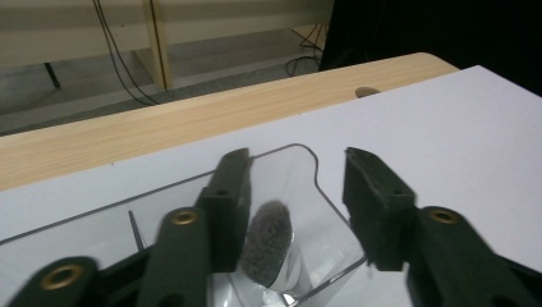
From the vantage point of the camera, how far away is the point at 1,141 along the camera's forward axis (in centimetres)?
26.9

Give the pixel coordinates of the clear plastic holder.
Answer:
(290, 192)

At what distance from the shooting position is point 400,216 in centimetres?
7.2

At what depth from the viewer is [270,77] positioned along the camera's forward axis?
1693 mm

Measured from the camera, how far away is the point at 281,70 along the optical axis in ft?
5.783

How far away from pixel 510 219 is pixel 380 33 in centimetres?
125.7

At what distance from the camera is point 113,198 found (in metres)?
0.216

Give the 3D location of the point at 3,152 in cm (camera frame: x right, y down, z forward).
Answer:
(-25.3, 0.0, 26.0)

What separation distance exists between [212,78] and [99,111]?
23.92 inches

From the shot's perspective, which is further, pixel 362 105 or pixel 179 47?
pixel 179 47

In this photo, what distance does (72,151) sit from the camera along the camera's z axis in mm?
273

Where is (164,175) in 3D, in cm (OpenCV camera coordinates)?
(-9.2, 1.9, 23.8)

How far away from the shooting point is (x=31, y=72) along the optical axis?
1.392 m

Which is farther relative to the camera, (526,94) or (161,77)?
(161,77)

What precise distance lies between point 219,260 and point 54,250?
0.221 feet

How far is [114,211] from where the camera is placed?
10.3 cm

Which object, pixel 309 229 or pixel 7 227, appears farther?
pixel 7 227

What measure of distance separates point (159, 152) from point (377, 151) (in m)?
0.222
